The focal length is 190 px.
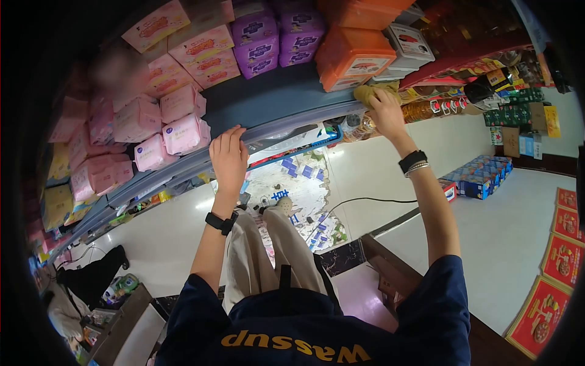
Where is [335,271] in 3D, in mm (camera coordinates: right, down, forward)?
(249, 680, 1431)

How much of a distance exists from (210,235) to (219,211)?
2.20 inches

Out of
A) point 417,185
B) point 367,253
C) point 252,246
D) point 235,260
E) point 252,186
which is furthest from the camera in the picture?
point 367,253

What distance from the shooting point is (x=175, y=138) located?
0.28 m

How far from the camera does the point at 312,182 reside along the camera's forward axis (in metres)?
1.29

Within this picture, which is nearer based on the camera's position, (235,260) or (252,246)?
(235,260)

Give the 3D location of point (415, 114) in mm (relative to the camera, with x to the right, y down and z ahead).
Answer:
(749, -507, 1051)

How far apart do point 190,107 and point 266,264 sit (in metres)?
0.57

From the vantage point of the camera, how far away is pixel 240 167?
35.3cm

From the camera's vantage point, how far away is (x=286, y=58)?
1.132 feet

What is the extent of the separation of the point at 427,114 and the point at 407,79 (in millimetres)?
902

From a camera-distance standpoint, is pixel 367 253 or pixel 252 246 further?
pixel 367 253

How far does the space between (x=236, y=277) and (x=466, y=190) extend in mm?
1816

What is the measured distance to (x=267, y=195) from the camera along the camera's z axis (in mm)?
1236

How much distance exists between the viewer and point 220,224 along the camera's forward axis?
328 mm

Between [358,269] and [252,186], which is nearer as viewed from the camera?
[252,186]

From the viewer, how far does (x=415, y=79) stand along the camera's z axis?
1.195ft

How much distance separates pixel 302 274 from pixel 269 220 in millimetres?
537

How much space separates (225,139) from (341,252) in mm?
1292

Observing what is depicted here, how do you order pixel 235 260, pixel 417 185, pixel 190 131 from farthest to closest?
pixel 235 260
pixel 417 185
pixel 190 131

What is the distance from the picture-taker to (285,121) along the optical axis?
40.2cm

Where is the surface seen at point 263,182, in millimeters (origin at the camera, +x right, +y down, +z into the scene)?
(-277, -39, 1222)

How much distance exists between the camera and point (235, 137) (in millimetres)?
336
